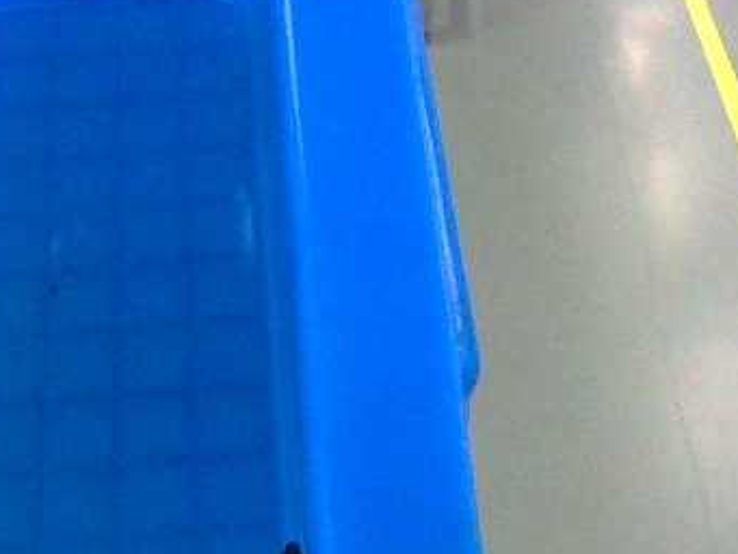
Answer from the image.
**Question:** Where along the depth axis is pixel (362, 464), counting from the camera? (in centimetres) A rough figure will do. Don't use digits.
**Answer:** eight centimetres

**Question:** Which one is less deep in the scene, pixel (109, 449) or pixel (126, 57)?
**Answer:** pixel (109, 449)

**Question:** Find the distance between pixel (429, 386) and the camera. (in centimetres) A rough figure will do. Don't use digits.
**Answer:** eight centimetres

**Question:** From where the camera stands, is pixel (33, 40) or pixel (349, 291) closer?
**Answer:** pixel (349, 291)

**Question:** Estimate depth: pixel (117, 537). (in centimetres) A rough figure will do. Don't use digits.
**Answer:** twenty-two centimetres

